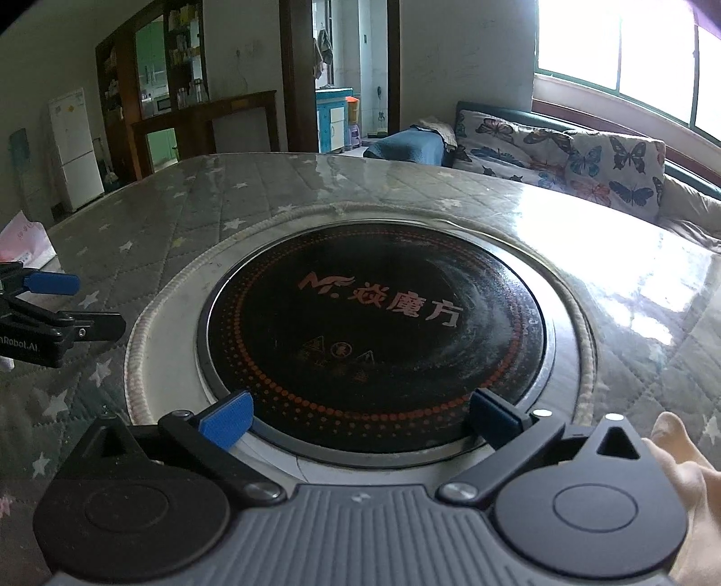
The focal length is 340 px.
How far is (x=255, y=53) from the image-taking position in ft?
6.025

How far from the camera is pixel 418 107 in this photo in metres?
1.691

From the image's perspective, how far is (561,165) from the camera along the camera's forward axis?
4.194 ft

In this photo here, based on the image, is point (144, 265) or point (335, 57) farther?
point (335, 57)

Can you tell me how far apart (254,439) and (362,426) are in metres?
0.050

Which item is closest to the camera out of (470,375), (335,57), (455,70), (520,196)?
(470,375)

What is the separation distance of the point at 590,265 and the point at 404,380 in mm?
222

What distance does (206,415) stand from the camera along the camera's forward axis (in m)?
0.097

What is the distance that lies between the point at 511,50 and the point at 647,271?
1.793 meters

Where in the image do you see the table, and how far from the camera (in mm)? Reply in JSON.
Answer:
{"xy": [586, 253], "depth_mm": 270}

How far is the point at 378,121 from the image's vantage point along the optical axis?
12.751ft

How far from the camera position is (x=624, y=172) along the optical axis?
1128mm

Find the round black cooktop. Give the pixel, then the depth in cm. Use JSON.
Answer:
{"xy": [379, 316], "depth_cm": 20.7}

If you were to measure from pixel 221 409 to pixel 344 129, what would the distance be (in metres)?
3.666

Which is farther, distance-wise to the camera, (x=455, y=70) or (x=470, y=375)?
(x=455, y=70)

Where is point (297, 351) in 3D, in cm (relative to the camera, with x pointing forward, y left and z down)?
(18.6, 3.5, 2.1)

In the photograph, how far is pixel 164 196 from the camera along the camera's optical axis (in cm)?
43.4

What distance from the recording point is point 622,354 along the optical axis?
0.167m

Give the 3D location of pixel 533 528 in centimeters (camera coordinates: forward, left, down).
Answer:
(4.4, -3.1, 3.8)
